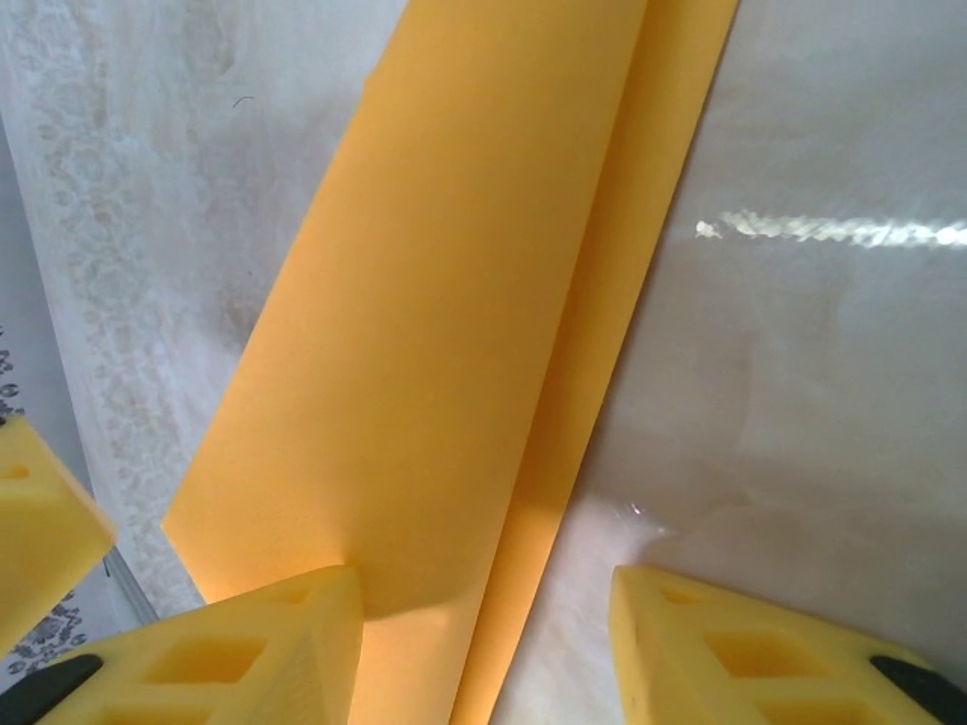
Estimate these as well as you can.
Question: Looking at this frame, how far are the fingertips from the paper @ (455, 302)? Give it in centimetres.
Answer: Approximately 5cm.

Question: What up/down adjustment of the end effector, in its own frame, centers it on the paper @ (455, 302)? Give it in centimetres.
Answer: 4cm up.

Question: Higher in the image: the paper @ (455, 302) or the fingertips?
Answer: The paper @ (455, 302).

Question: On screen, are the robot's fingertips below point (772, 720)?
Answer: No.

